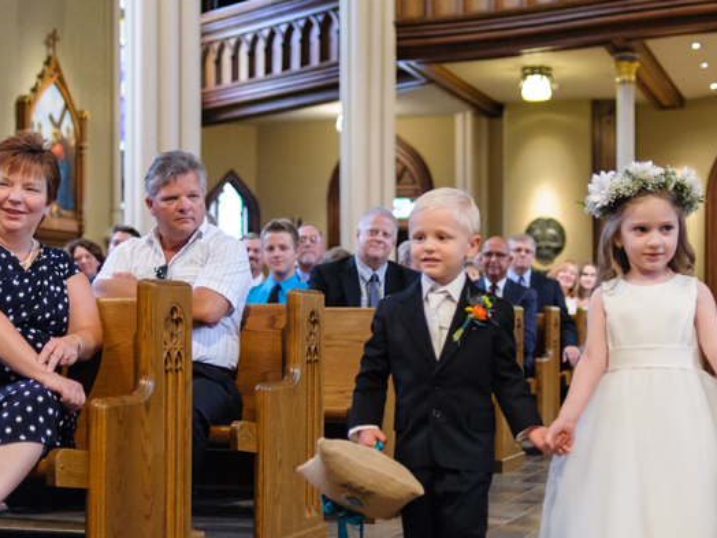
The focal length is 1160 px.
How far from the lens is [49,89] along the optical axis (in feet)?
47.6

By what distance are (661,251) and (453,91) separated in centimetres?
1184

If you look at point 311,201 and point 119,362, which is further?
point 311,201

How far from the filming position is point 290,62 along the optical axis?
1409 centimetres

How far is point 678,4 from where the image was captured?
11.1m

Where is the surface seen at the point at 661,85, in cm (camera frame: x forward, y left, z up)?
(1438, -379, 229)

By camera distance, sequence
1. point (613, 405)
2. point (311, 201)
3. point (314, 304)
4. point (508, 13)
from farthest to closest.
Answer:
point (311, 201), point (508, 13), point (314, 304), point (613, 405)

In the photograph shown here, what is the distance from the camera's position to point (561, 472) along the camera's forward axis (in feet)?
9.81

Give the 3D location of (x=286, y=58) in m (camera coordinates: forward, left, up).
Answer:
(14.18, 0.86, 2.53)

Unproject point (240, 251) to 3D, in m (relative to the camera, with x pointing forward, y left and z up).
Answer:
(4.40, 0.44, 0.07)

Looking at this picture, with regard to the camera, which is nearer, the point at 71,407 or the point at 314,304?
the point at 71,407

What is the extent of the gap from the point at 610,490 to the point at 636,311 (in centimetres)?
48

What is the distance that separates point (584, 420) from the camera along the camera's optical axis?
2986 millimetres

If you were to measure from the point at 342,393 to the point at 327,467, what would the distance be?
3.12 m

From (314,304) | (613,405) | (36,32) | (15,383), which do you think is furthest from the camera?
(36,32)

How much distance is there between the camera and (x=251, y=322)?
15.6ft

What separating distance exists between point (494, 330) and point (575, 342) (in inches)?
226

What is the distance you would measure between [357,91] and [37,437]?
29.6 feet

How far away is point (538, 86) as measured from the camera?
1290cm

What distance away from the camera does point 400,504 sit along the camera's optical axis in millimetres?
2714

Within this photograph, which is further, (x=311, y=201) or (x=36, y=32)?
(x=311, y=201)

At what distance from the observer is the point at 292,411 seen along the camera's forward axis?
179 inches

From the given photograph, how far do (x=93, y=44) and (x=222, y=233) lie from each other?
37.8 ft
